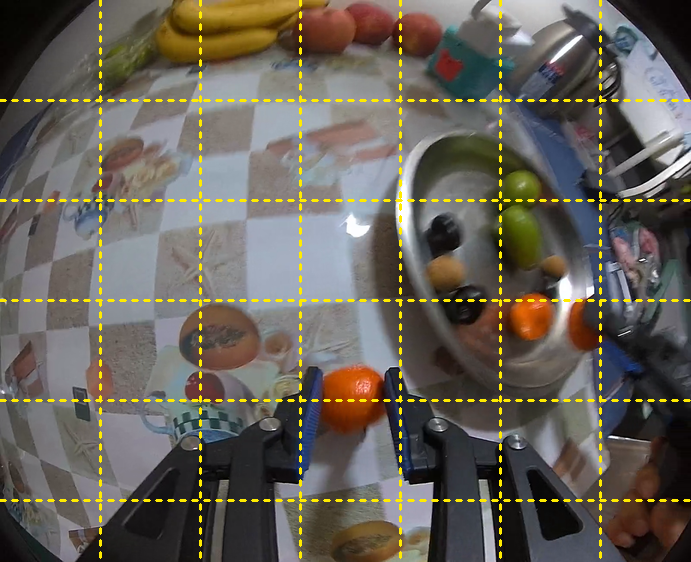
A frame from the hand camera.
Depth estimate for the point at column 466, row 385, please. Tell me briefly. About 17.5 cm.
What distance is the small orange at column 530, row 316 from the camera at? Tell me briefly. Estimated at 17.0 cm.
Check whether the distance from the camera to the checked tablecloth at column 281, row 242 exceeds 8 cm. yep
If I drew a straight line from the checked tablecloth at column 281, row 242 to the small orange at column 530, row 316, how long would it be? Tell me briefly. roughly 19.0 cm
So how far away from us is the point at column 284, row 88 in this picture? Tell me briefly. Roughly 18.5 cm.
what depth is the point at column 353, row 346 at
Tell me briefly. About 16.3 cm from the camera.
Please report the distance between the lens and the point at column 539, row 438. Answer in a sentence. The point at column 539, row 438 sits about 18.3 cm away.
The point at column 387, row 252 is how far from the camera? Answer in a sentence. It's roughly 17.9 cm from the lens.
